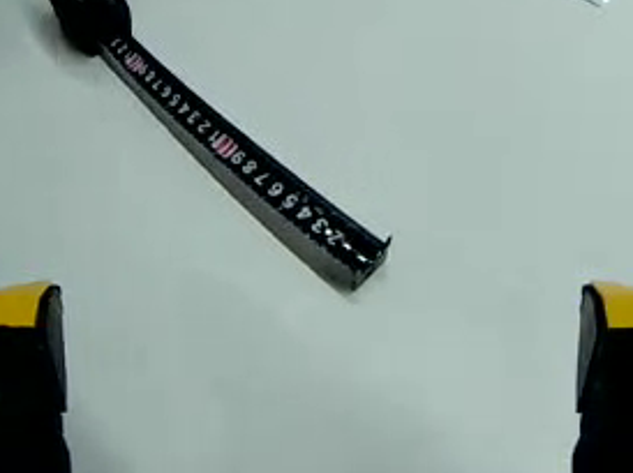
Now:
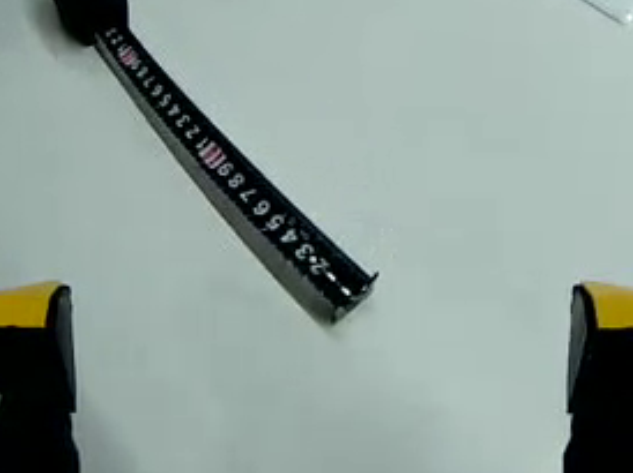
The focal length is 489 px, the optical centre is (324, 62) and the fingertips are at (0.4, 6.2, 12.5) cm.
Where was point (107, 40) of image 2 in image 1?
[113, 49]
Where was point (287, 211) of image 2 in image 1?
[301, 190]
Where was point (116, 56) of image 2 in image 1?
[123, 63]
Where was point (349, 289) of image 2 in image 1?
[365, 256]
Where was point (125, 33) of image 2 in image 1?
[130, 42]
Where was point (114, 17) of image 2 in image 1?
[118, 27]
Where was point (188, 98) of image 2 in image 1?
[197, 96]
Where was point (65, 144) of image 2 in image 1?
[79, 147]
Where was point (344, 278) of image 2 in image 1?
[359, 246]
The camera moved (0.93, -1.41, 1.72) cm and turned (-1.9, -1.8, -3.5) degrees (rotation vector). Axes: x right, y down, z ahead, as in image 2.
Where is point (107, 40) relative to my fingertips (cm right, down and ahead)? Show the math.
Match in image 1: (113, 49)
Lens distortion: large, but it mostly cancels out here
With the camera's turn undone = (113, 49) rotated by (1.9, 1.8, 3.5) degrees = (132, 21)
Parallax in x = 132 - 107 = 25 px
Pixels from centre = 132 - 324 = -192 px
Depth = (focal length * move right - pixels from centre * move ahead) / parallax = (489 * 0.93 - (-192) * 1.72) / 25 = (454.77 - (-330.24)) / 25 = 785.01 / 25 = 31.4 cm
Right of the camera: about -15.0 cm
Down from the camera: about -1.5 cm
From the fingertips = (right, down, depth) - fingertips = (-15.0, -1.5, 31.4) - (0.4, 6.2, 12.5) = (-15.4, -7.7, 18.9) cm
Between the fingers? no
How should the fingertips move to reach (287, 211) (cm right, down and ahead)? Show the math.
Match in image 1: (301, 190)
Lens distortion: small
With the camera's turn undone = (301, 190) rotated by (1.9, 1.8, 3.5) degrees = (309, 172)
Parallax in y = 172 - 211 = -39 px
Pixels from centre = 172 - 62 = 110 px
Depth = (focal length * move down - pixels from centre * move ahead) / parallax = (489 * (-1.41) - 110 * 1.72) / (-39) = (-689.49 - 189.2) / (-39) = -878.69 / (-39) = 22.5 cm
Right of the camera: about -1.8 cm
Down from the camera: about 7.1 cm
From the fingertips = (right, down, depth) - fingertips = (-1.8, 7.1, 22.5) - (0.4, 6.2, 12.5) = (-2.2, 0.9, 10.0) cm
Between the fingers? no
